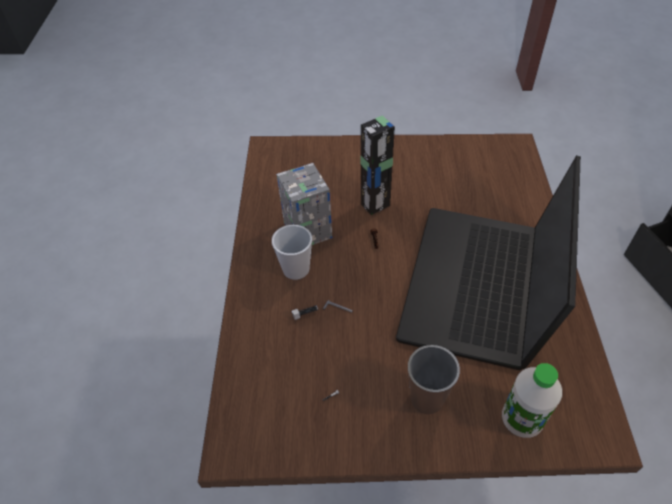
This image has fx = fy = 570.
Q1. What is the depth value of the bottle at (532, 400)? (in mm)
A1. 752 millimetres.

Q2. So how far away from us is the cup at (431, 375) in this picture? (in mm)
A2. 866 millimetres.

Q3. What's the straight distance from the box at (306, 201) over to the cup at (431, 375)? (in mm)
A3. 358 millimetres.

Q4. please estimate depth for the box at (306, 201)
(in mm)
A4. 984 millimetres.

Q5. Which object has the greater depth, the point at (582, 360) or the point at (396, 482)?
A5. The point at (396, 482).

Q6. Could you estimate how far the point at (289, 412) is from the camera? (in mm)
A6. 868 millimetres.

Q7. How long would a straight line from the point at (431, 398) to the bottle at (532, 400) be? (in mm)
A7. 137 millimetres.

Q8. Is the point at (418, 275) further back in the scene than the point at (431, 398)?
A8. Yes.

